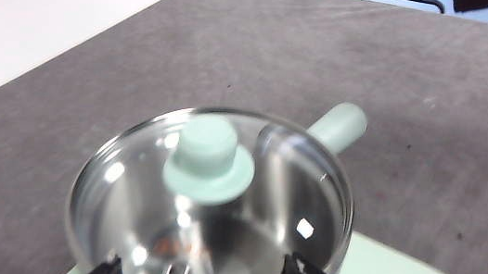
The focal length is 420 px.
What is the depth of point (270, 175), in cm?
28.4
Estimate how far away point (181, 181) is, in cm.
22.2
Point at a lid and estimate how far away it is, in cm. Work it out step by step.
Pixel: (200, 196)
Edge pixels: (67, 211), (350, 223)
Apparent size = sqrt((350 - 67)**2 + (223 - 211)**2) = 283 px
Actual size ~ 15.2 cm
Depth = focal length * actual size / apparent size = 420 * 15.2 / 283 = 22.6 cm
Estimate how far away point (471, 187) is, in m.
0.426
